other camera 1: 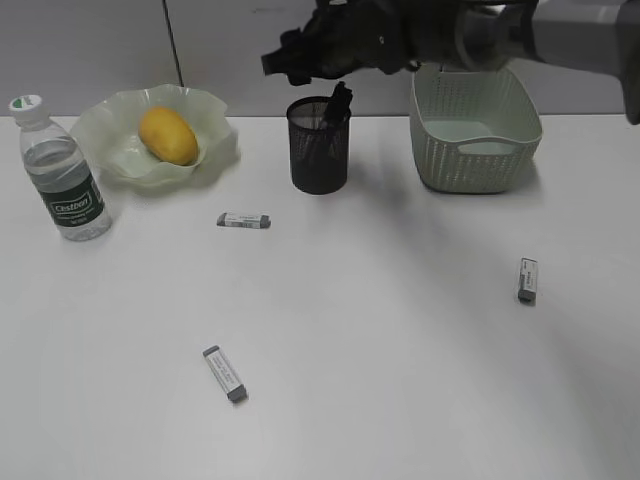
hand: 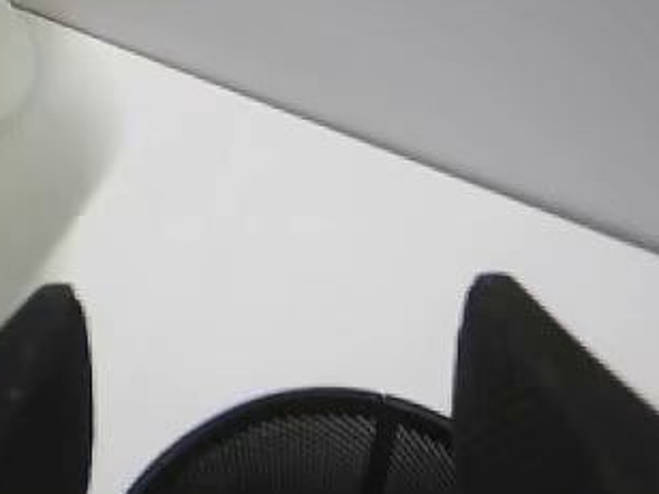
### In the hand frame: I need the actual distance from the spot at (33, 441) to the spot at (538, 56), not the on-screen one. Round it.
about 19 cm

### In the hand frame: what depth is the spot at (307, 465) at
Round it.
about 19 cm

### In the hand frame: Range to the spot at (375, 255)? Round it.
about 30 cm

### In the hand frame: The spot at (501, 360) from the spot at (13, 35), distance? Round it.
about 23 cm

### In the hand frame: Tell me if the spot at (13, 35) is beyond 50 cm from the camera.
no

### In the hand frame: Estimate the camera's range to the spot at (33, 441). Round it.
about 10 cm

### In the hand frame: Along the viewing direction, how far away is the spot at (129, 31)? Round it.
about 33 cm

